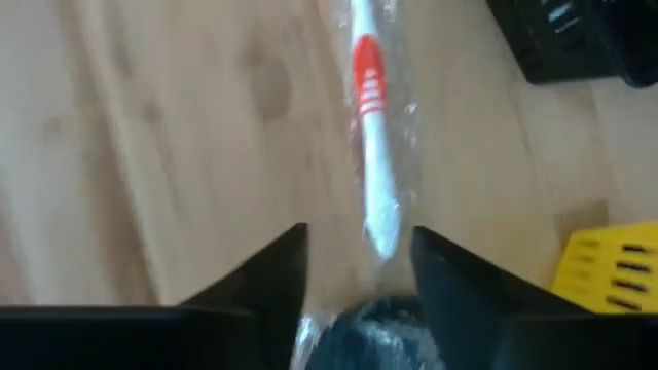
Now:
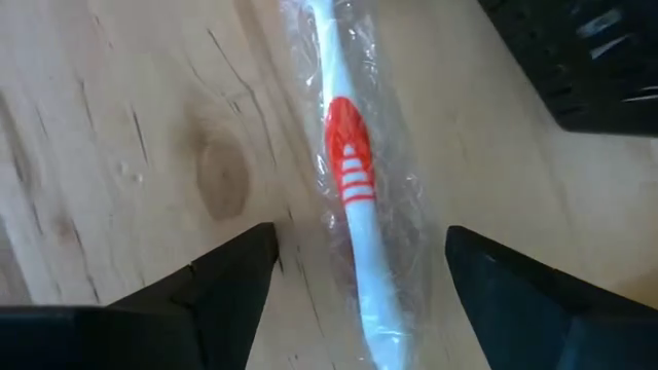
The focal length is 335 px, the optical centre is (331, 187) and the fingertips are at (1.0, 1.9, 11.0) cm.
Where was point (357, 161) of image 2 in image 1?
[374, 83]
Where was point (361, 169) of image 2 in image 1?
[377, 88]
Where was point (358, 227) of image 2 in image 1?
[371, 132]
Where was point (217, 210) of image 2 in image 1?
[264, 112]
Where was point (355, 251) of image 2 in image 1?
[366, 150]
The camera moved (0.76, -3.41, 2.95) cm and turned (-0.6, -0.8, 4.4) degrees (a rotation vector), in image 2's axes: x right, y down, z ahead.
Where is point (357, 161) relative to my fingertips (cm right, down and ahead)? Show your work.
Match in image 1: (374, 83)
Lens distortion: small
With the camera's turn undone = (374, 83) rotated by (0.6, 0.8, -4.4) degrees = (371, 76)
Shift in y = 76 - 161 = -85 px
Pixels from centre = 76 - 187 = -111 px
Depth = (focal length * move down - pixels from centre * move ahead) / shift = (335 * (-3.41) - (-111) * 2.95) / (-85) = (-1142.35 - (-327.45)) / (-85) = -814.9 / (-85) = 9.6 cm
Right of the camera = (x - centre x) * depth / focal length = (357 - 331) * 9.6 / 335 = 0.7 cm
Down from the camera = (y - centre y) * depth / focal length = (161 - 187) * 9.6 / 335 = -0.7 cm
From the fingertips = (right, down, depth) - fingertips = (0.7, -0.7, 9.6) - (1.0, 1.9, 11.0) = (-0.3, -2.6, -1.4) cm
Between the fingers? no
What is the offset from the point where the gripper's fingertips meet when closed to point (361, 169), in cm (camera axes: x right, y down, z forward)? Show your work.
Match in image 1: (377, 88)
Lens distortion: small
With the camera's turn undone = (377, 88) rotated by (0.6, 0.8, -4.4) degrees = (374, 81)
Shift in y = 81 - 169 = -88 px
Pixels from centre = 81 - 187 = -106 px
Depth = (focal length * move down - pixels from centre * move ahead) / shift = (335 * (-3.41) - (-106) * 2.95) / (-88) = (-1142.35 - (-312.7)) / (-88) = -829.65 / (-88) = 9.4 cm
Right of the camera = (x - centre x) * depth / focal length = (361 - 331) * 9.4 / 335 = 0.8 cm
Down from the camera = (y - centre y) * depth / focal length = (169 - 187) * 9.4 / 335 = -0.5 cm
From the fingertips = (right, down, depth) - fingertips = (0.8, -0.5, 9.4) - (1.0, 1.9, 11.0) = (-0.2, -2.4, -1.6) cm
Between the fingers? no
